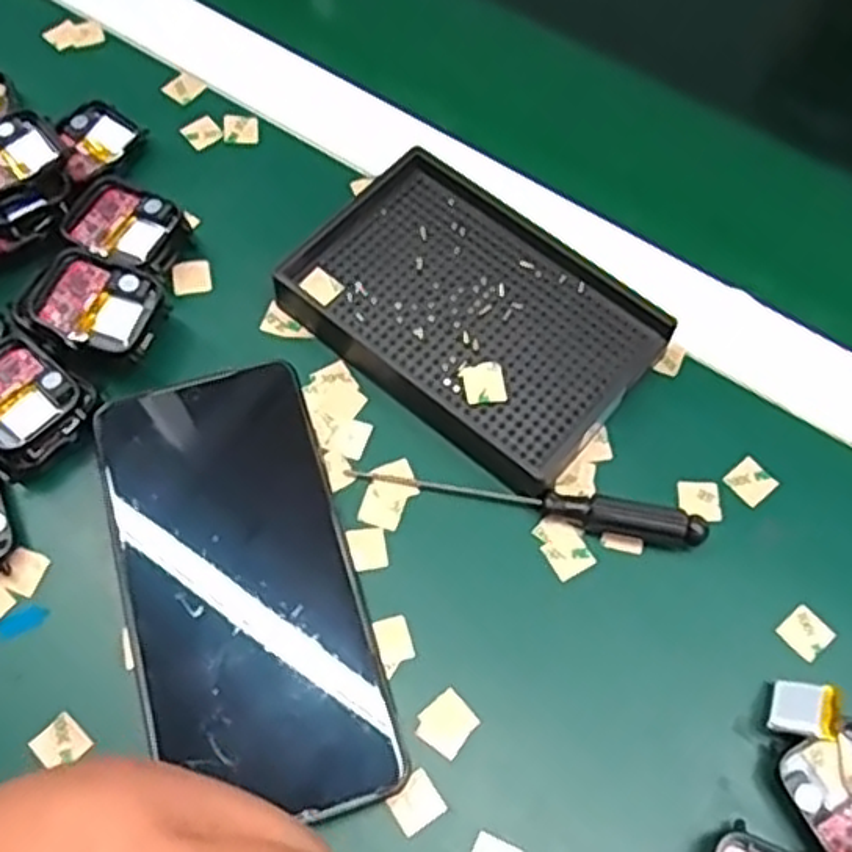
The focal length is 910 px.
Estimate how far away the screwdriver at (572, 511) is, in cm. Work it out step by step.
Edge pixels: (350, 470), (707, 536)
Physical span parallel to the image plane ≈ 13.4 cm
Span in pixels = sqrt((707 - 350)^2 + (536 - 470)^2) = 363 px
Distance = focal length * physical span / span in pixels = 910 * 13.4 / 363 = 33.6 cm
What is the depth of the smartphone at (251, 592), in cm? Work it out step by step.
Edge pixels: (198, 380), (308, 824)
Physical span parallel to the image plane ≈ 16.0 cm
Span in pixels = sqrt((308 - 198)^2 + (824 - 380)^2) = 457 px
Distance = focal length * physical span / span in pixels = 910 * 16.0 / 457 = 31.9 cm
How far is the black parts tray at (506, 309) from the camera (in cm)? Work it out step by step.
Edge pixels: (342, 210), (607, 417)
Physical span parallel to the image plane ≈ 13.7 cm
Span in pixels = sqrt((607 - 342)^2 + (417 - 210)^2) = 336 px
Distance = focal length * physical span / span in pixels = 910 * 13.7 / 336 = 37.1 cm
